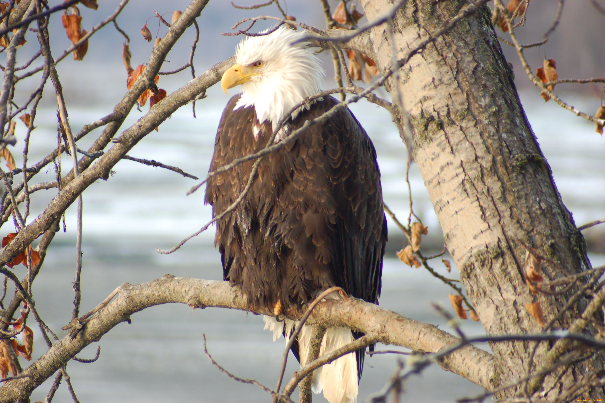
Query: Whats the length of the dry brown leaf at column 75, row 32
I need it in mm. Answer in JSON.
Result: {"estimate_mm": 95}
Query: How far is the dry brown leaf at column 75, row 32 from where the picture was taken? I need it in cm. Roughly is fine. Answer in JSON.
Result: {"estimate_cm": 149}
